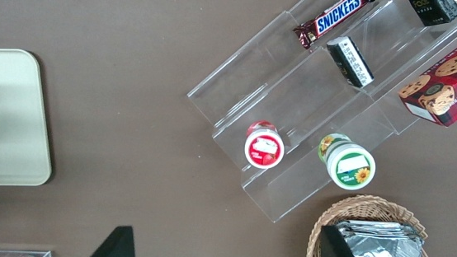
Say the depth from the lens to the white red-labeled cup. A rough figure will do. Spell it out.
forty centimetres
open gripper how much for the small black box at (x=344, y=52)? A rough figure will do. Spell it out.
four centimetres
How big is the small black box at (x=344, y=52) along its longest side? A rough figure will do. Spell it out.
seven centimetres
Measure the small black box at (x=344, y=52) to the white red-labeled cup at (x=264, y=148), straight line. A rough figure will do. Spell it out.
seventeen centimetres
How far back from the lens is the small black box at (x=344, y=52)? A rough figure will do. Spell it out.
forty-three centimetres
